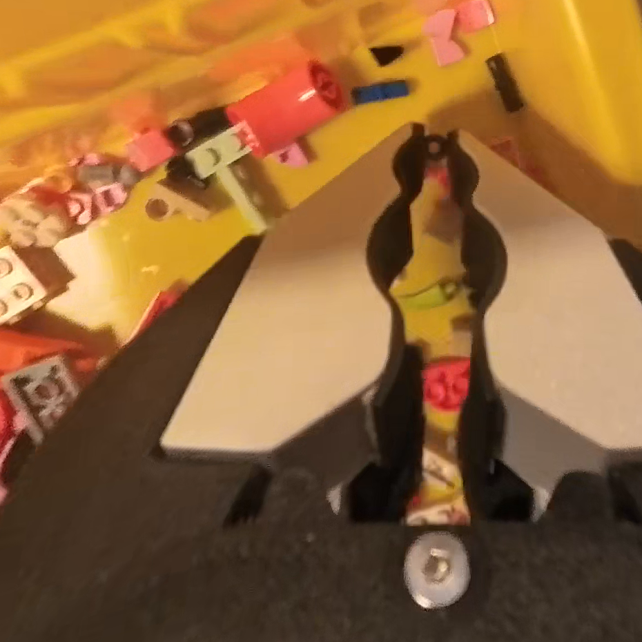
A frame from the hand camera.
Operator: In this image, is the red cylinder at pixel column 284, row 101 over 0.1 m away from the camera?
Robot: Yes
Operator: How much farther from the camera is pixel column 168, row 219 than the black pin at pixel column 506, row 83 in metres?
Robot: Pixel column 168, row 219 is 0.031 m farther back.
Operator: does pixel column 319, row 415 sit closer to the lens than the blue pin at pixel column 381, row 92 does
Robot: Yes
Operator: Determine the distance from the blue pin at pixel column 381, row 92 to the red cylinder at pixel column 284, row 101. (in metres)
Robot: 0.026 m
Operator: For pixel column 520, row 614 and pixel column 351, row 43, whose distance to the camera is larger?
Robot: Pixel column 351, row 43 sits farther back.
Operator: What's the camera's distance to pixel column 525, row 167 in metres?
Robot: I'd estimate 0.151 m.
